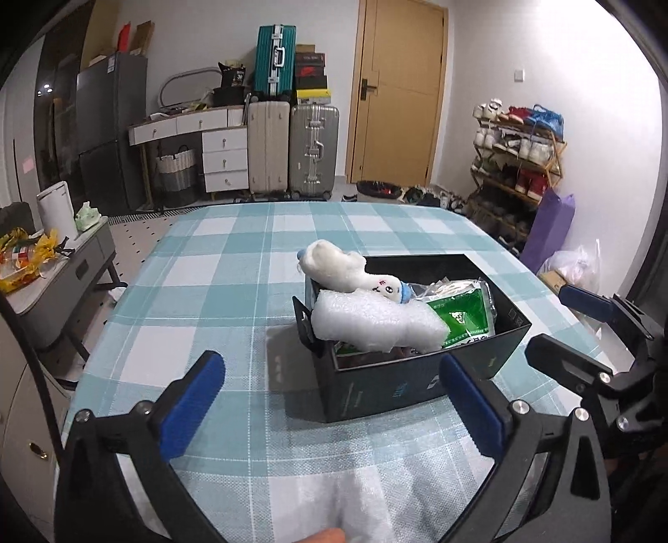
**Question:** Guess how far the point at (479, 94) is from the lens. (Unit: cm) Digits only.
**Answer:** 152.0

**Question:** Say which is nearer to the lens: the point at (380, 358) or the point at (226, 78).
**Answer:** point at (380, 358)

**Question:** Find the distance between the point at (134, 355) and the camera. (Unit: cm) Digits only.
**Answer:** 19.3

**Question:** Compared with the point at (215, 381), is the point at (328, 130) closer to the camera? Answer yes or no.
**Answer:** No

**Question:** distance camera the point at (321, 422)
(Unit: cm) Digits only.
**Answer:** 17.4

